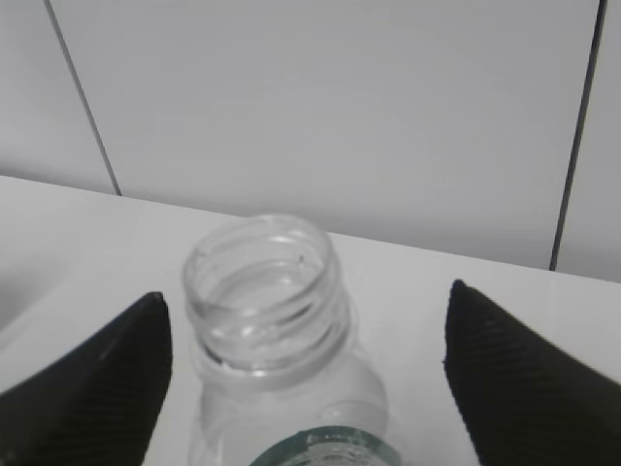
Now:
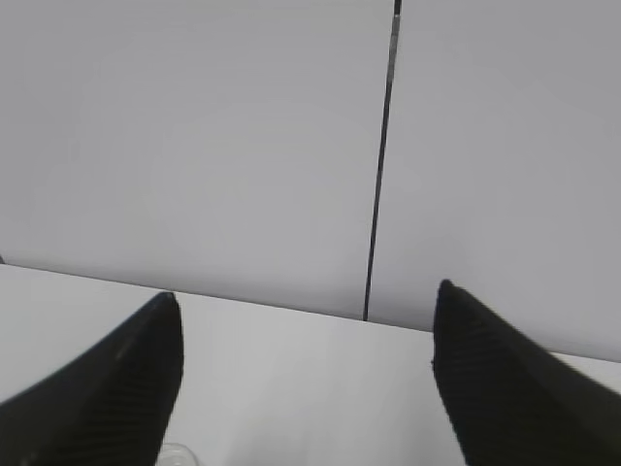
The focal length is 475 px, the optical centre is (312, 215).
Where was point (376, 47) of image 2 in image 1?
out of view
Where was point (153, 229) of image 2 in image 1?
[275, 144]
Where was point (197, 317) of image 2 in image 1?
[320, 254]
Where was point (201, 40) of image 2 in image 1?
out of view
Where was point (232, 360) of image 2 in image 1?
[363, 301]
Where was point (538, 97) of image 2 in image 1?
out of view
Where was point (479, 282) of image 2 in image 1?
out of view
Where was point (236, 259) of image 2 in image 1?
[371, 184]
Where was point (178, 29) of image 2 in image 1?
out of view
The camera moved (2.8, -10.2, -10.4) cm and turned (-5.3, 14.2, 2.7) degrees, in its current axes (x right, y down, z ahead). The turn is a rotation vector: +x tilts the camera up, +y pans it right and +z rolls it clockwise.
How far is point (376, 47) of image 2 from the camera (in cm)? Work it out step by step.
In image 1: out of view, so can't triangulate
Depth by eye ≈ 30.9 cm
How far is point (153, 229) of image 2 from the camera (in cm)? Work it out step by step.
In image 1: (275, 144)
Lens distortion: small
Without the rotation = (275, 144) rotated by (5.3, -14.2, -2.7) degrees = (145, 98)
Shift in y = 98 − 229 = -131 px
Pixels from centre = 98 − 215 = -117 px
Depth = (focal length × move down − pixels from centre × move ahead) / shift = (475 × (-10.2) − (-117) × (-10.4)) / (-131) = (-4845 − 1216.8) / (-131) = -6061.8 / (-131) = 46.3 cm
